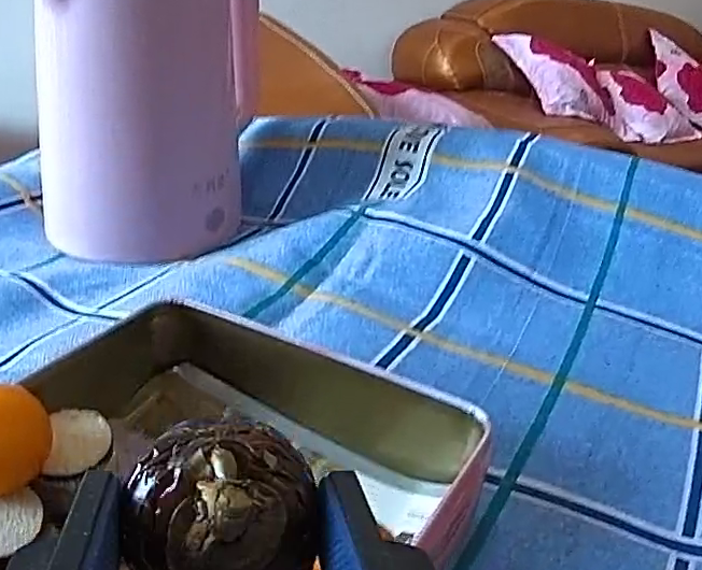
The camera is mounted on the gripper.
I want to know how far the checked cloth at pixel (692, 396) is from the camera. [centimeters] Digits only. 29.8
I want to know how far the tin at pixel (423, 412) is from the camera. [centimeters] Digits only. 22.4
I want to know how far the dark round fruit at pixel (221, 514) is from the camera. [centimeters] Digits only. 10.0
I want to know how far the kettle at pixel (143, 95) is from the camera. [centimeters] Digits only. 35.5
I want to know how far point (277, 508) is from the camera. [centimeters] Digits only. 10.5
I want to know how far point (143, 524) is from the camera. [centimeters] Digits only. 10.2
